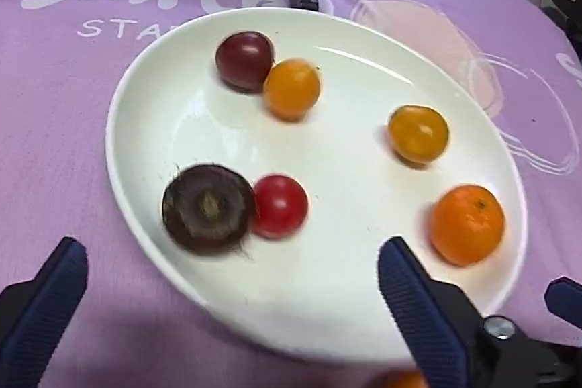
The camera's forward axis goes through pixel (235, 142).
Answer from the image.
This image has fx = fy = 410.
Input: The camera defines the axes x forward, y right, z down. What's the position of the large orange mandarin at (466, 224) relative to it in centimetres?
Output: (18.7, 12.3, 4.7)
